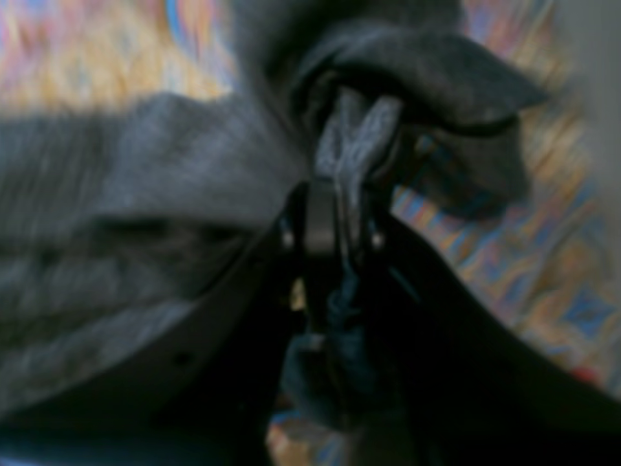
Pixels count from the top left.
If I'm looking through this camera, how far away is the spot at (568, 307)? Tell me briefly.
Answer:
8.2 in.
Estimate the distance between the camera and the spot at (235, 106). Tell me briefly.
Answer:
Approximately 6.7 in.
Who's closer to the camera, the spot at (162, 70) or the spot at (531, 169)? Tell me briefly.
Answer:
The spot at (162, 70) is nearer the lens.
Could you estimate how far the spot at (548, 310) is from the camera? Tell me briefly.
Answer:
About 8.1 in from the camera.
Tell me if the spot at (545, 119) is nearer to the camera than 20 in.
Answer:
Yes.
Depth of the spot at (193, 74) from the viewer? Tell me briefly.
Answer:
7.5 in from the camera.
